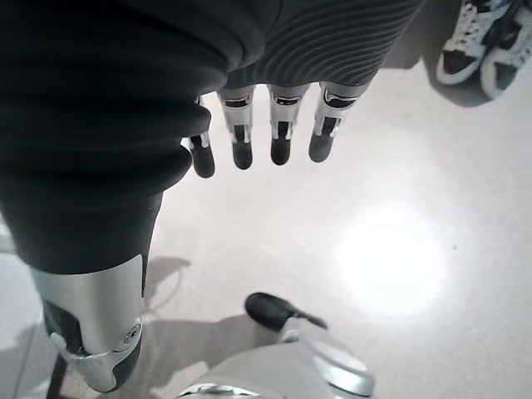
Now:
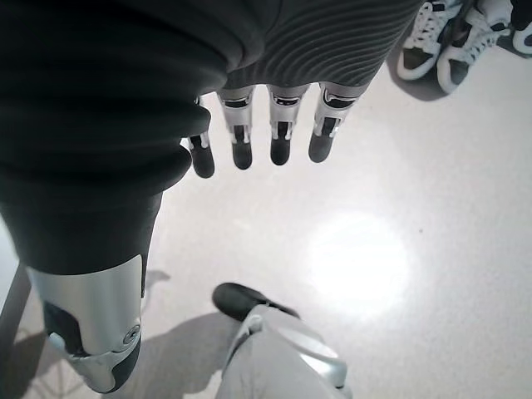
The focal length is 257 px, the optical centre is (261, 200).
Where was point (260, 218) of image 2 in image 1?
[289, 230]
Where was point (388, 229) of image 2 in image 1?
[420, 244]
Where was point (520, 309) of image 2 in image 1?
out of view
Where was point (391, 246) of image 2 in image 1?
[423, 262]
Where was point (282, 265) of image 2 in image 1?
[310, 277]
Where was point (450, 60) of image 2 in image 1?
[495, 63]
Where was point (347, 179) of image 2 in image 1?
[378, 191]
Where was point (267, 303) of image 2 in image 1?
[296, 314]
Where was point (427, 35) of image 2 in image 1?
[471, 37]
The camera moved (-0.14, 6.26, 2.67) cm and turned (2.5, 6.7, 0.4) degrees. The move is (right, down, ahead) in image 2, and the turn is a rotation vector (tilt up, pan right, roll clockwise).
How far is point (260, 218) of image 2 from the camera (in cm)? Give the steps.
Match in image 1: (289, 230)
Lens distortion: small
Corrected for the turn = (289, 230) rotated by (-2.5, -6.7, -0.4) degrees = (259, 241)
Disparity in y = 241 - 218 = 23 px
Pixels from centre = 241 - 200 = 41 px
Depth = (focal length × move down - pixels from centre × move ahead) / disparity = (257 × 6.26 - 41 × 2.67) / 23 = (1608.82 - 109.47) / 23 = 1499.35 / 23 = 65.2 cm
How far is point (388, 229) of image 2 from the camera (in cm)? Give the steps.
Match in image 1: (420, 244)
Lens distortion: small
Corrected for the turn = (420, 244) rotated by (-2.5, -6.7, -0.4) degrees = (382, 252)
Disparity in y = 252 - 229 = 23 px
Pixels from centre = 252 - 200 = 52 px
Depth = (focal length × move down - pixels from centre × move ahead) / disparity = (257 × 6.26 - 52 × 2.67) / 23 = (1608.82 - 138.84) / 23 = 1469.98 / 23 = 63.9 cm
